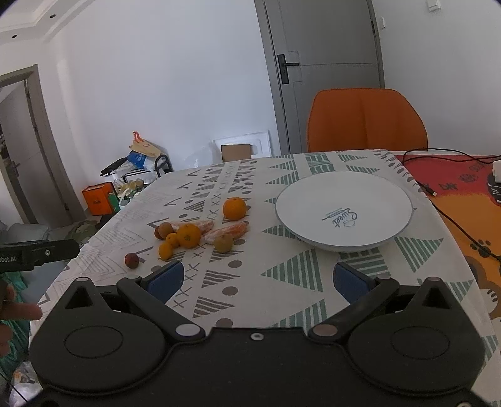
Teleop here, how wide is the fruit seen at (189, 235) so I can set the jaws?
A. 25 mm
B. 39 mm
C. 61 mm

B.

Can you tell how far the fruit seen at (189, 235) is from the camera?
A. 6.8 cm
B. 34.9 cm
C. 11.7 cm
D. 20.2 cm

B.

